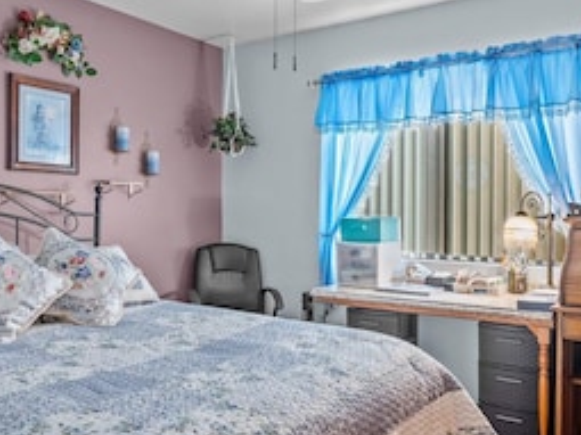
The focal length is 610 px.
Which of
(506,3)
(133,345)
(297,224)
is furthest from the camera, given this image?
(297,224)

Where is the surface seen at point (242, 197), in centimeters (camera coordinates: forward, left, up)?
(503, 41, 16)

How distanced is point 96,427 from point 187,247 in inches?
131

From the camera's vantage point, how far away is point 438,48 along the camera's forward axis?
13.6ft

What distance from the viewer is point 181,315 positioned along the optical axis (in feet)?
9.81

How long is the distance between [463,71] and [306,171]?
133cm

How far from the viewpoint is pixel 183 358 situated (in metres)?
2.16

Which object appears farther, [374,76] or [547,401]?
[374,76]

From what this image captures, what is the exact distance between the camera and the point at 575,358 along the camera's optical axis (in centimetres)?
334

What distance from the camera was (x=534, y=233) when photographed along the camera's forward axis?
12.0 ft

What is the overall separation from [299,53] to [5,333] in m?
3.14

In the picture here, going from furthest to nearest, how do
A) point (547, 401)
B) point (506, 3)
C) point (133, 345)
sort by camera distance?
point (506, 3), point (547, 401), point (133, 345)

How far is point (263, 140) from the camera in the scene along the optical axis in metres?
4.91

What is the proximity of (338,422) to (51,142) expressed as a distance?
2.72 m

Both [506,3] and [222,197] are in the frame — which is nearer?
[506,3]

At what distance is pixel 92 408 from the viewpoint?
1.59 meters

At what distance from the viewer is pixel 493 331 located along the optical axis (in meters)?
3.39

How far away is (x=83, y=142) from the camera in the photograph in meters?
3.92

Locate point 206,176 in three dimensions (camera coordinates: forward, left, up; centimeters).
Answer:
(496, 71, 33)

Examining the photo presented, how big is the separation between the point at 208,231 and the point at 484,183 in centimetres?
215

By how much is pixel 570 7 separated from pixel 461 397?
8.00 ft

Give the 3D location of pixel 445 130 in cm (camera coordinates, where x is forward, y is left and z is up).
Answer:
(418, -100, 57)

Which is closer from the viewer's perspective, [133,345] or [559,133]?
[133,345]
